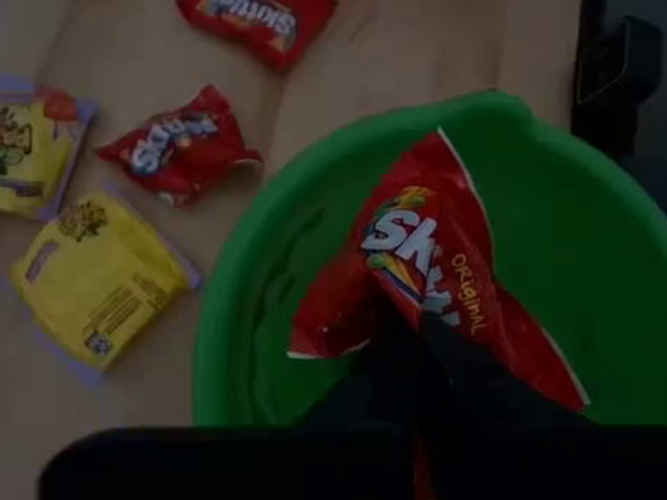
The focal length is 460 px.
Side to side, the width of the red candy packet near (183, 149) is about 6.4 cm.
